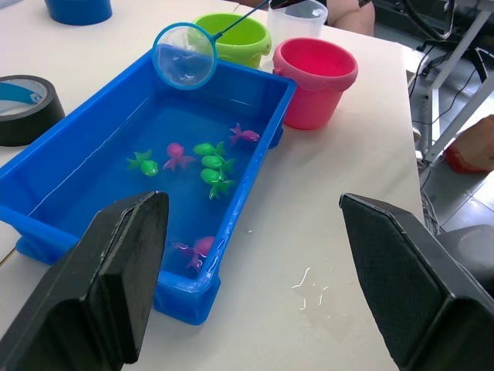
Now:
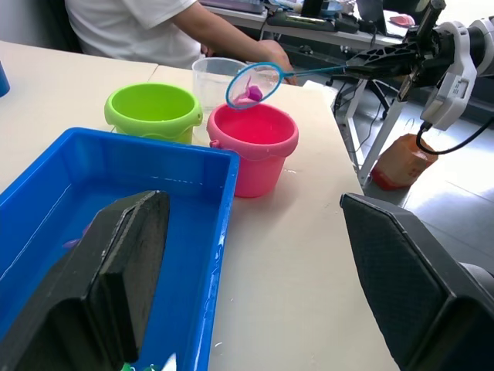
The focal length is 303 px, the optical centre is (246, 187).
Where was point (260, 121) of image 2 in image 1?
[325, 60]
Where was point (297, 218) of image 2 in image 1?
[342, 154]
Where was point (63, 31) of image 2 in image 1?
out of view
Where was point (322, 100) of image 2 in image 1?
[398, 55]
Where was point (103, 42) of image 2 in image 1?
out of view
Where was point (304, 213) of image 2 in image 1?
[350, 152]
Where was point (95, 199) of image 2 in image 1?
[169, 106]
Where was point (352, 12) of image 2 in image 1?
out of view
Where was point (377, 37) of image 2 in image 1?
out of view
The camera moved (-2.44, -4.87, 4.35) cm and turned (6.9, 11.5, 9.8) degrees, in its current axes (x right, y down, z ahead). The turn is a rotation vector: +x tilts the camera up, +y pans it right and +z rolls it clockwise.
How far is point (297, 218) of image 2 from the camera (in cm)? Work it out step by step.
In image 1: (342, 154)
Lens distortion: small
Without the rotation = (342, 154) rotated by (-6.9, -11.5, -9.8) degrees = (274, 181)
Parallax in y = 181 − 218 = -37 px
Pixels from centre = 181 − 187 = -6 px
Depth = (focal length × move down − pixels from centre × move ahead) ÷ parallax = (303 × (-4.87) − (-6) × 4.35) ÷ (-37) = (-1475.61 − (-26.1)) ÷ (-37) = -1449.51 ÷ (-37) = 39.2 cm
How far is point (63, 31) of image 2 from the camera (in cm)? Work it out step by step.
In image 1: out of view, so can't triangulate
Depth by eye ≈ 89.9 cm
